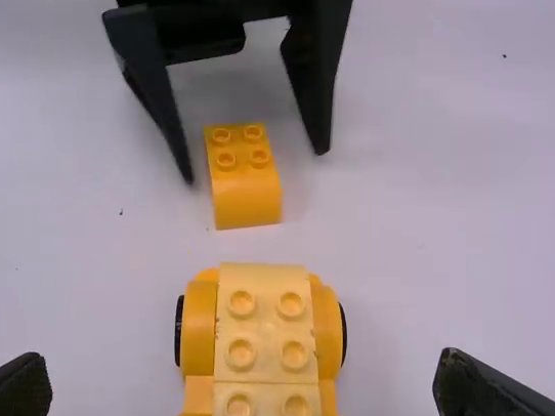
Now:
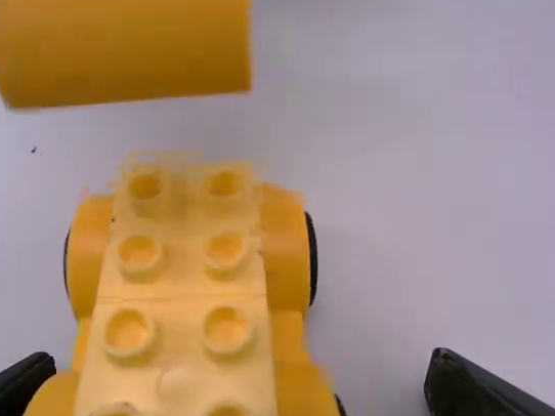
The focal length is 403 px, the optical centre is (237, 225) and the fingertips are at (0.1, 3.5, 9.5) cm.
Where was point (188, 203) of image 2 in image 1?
[267, 314]
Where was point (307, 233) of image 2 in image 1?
[341, 320]
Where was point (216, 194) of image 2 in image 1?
[285, 309]
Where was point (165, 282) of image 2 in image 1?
[257, 372]
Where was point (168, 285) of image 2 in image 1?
[259, 375]
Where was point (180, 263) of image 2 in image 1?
[266, 360]
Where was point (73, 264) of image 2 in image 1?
[185, 339]
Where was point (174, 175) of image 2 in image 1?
[256, 290]
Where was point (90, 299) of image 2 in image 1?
[200, 369]
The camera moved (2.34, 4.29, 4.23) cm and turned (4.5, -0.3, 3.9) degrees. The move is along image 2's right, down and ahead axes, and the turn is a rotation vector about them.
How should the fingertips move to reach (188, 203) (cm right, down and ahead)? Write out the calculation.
In image 1: (267, 314)
Lens distortion: small
Without the rotation = (267, 314) rotated by (-4.5, 0.3, -3.9) degrees = (277, 345)
Shift in y = 345 − 203 = 142 px
Pixels from centre = 345 − 225 = 120 px
Depth = (focal length × move down − pixels from centre × move ahead) ÷ shift = (403 × 4.29 − 120 × 4.23) ÷ 142 = (1728.87 − 507.6) ÷ 142 = 1221.27 ÷ 142 = 8.6 cm
Right of the camera = (x − centre x) × depth ÷ focal length = (188 − 237) × 8.6 ÷ 403 = -1.0 cm
Down from the camera = (y − centre y) × depth ÷ focal length = (203 − 225) × 8.6 ÷ 403 = -0.5 cm
From the fingertips = (right, down, depth) − fingertips = (-1.0, -0.5, 8.6) − (0.1, 3.5, 9.5) = (-1.1, -4.0, -0.9) cm
Between the fingers? no
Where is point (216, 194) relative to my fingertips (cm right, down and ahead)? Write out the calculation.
In image 1: (285, 309)
Lens distortion: small
Without the rotation = (285, 309) rotated by (-4.5, 0.3, -3.9) degrees = (295, 339)
Shift in y = 339 − 194 = 145 px
Pixels from centre = 339 − 225 = 114 px
Depth = (focal length × move down − pixels from centre × move ahead) ÷ shift = (403 × 4.29 − 114 × 4.23) ÷ 145 = (1728.87 − 482.22) ÷ 145 = 1246.65 ÷ 145 = 8.6 cm
Right of the camera = (x − centre x) × depth ÷ focal length = (216 − 237) × 8.6 ÷ 403 = -0.4 cm
Down from the camera = (y − centre y) × depth ÷ focal length = (194 − 225) × 8.6 ÷ 403 = -0.7 cm
From the fingertips = (right, down, depth) − fingertips = (-0.4, -0.7, 8.6) − (0.1, 3.5, 9.5) = (-0.5, -4.2, -0.9) cm
Between the fingers? no
